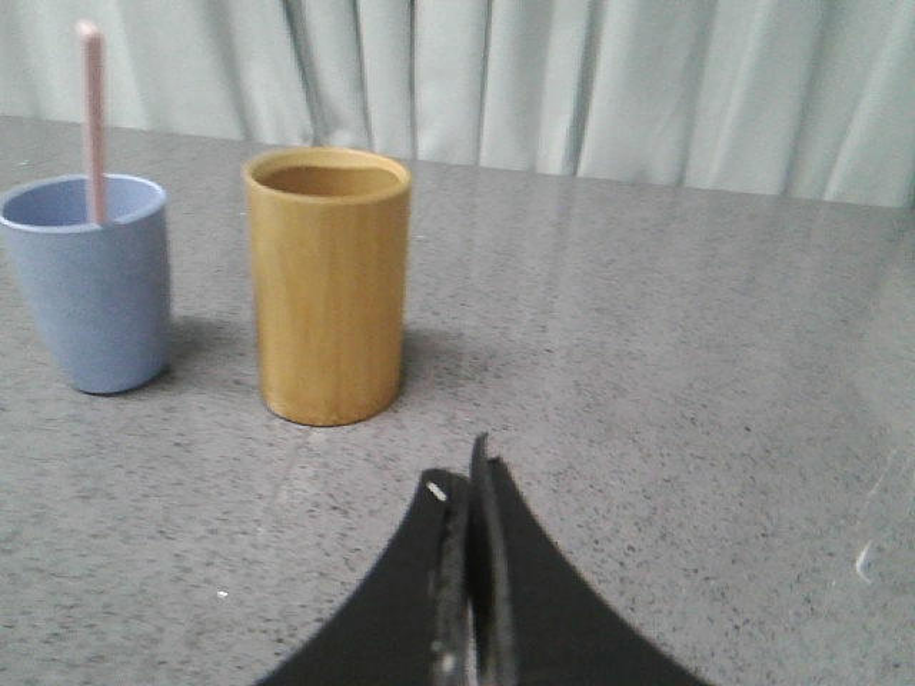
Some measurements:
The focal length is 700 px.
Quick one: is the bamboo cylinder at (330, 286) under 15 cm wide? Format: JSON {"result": true}
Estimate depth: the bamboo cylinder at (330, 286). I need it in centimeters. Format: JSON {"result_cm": 33.7}
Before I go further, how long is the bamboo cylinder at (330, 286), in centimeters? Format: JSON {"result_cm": 15.0}
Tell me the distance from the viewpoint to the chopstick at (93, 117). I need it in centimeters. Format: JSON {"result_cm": 28.9}
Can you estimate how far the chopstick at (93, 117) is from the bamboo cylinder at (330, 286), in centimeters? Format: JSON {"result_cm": 12.0}
